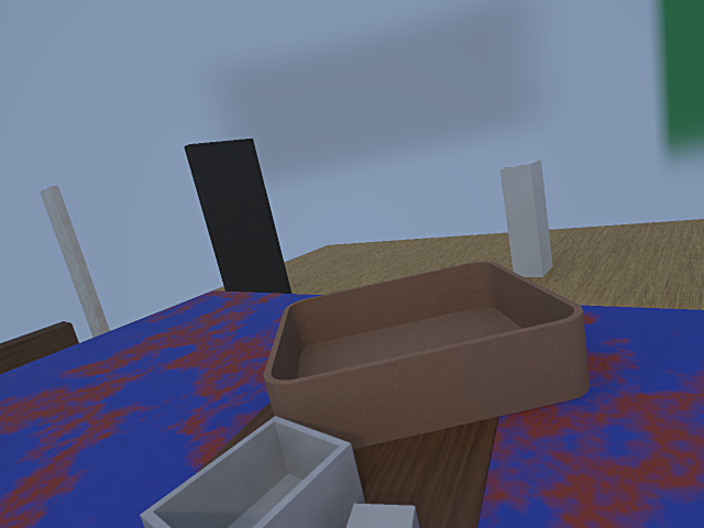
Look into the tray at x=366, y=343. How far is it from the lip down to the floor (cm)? 6
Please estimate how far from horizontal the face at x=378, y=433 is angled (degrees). 90
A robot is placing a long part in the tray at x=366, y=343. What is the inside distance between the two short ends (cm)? 26
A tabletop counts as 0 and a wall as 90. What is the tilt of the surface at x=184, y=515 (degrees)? 90
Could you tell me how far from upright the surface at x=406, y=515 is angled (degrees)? 90
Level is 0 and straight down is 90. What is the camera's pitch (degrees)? 12
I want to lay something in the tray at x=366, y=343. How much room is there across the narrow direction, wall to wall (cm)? 22
